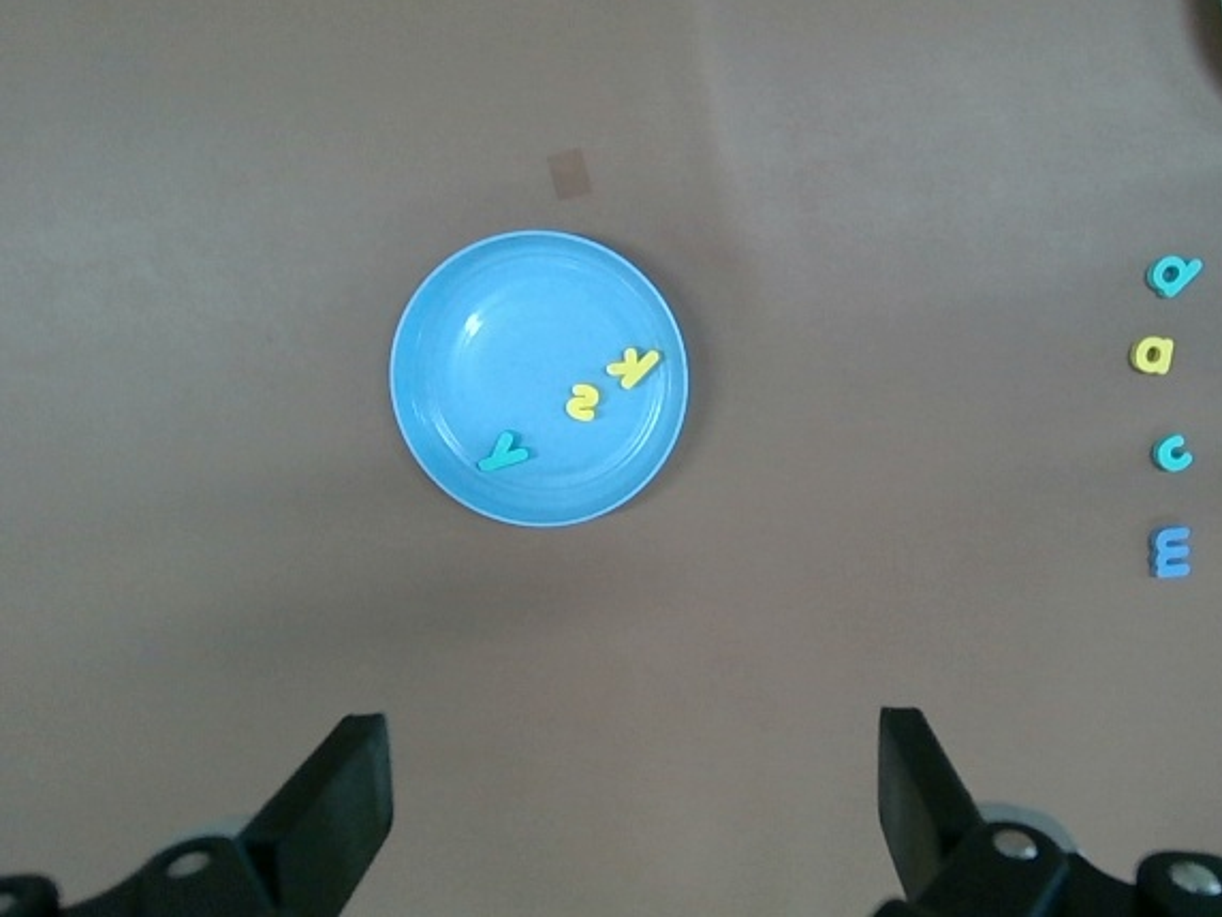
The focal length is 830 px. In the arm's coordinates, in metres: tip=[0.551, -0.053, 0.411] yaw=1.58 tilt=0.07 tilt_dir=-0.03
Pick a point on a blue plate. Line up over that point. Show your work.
Blue plate: at (439, 375)
Spot straight below the gripper: (677, 411)
Gap right in the image ≈ -0.161 m
Gap up in the image ≈ 0.026 m
Image right, in the arm's axes = (cos(yaw), sin(yaw)) = (cos(1.58), sin(1.58)) = (-0.009, 1.000)
Image up, in the arm's axes = (-sin(yaw), cos(yaw)) = (-1.000, -0.009)
Move = gap right × image right + gap up × image up = -0.161 × (-0.009, 1.000) + 0.026 × (-1.000, -0.009) = (-0.025, -0.161) m
New position = tip + move = (0.551, -0.053) + (-0.025, -0.161) = (0.526, -0.214) m
Length of the move = √((-0.025)² + (-0.161)²) = 0.163 m
Lined up before moving (within 0.02 m)? 0.163 ≥ 0.02, so no
